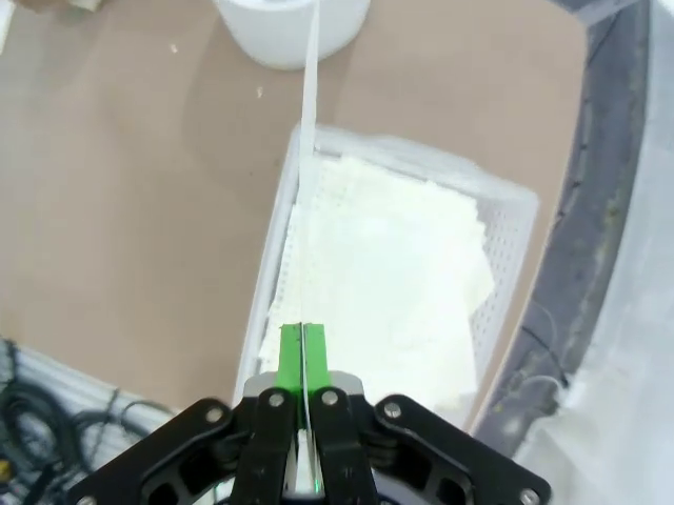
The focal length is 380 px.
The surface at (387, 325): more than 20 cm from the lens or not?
yes
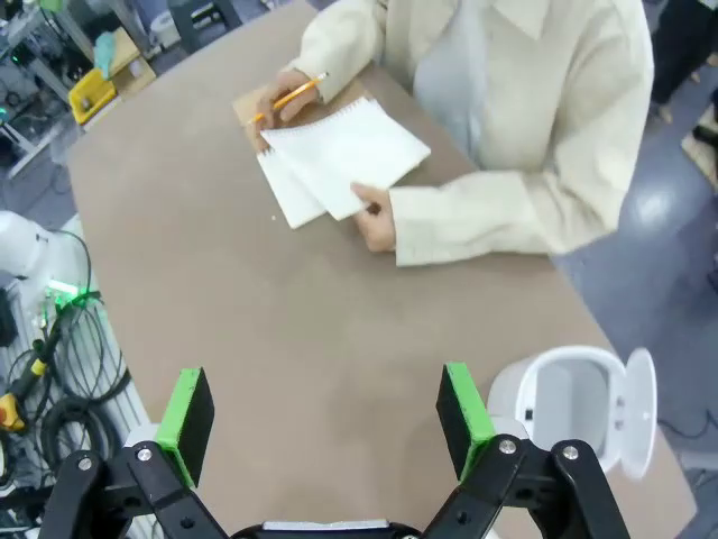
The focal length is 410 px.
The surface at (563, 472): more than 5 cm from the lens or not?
yes
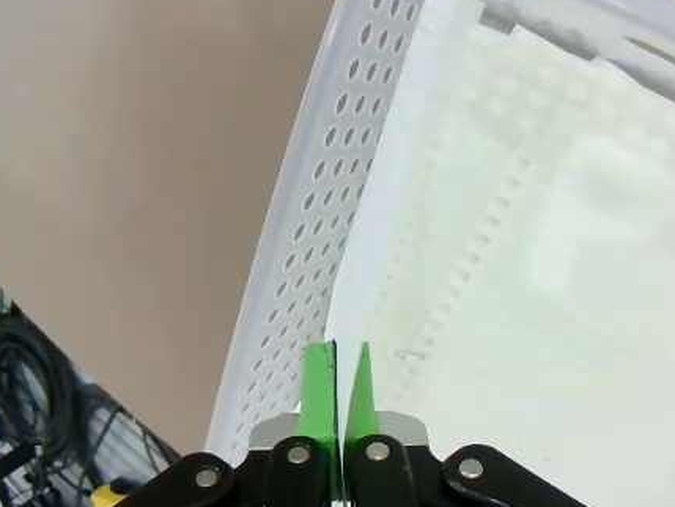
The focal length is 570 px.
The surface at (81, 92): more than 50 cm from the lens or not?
no
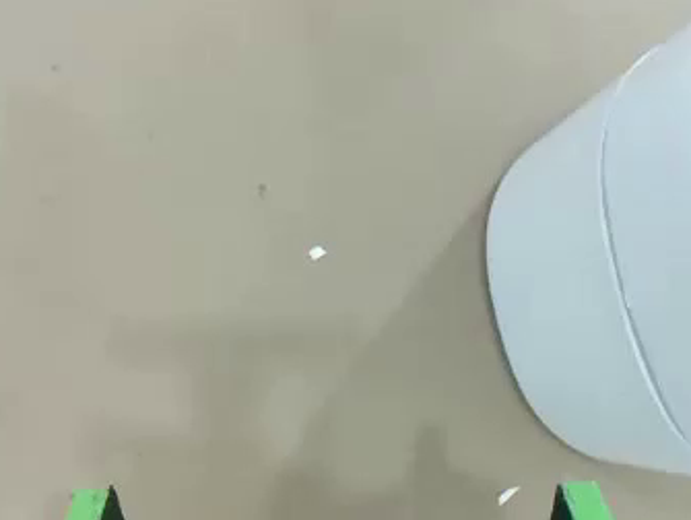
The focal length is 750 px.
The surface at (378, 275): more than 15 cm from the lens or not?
yes
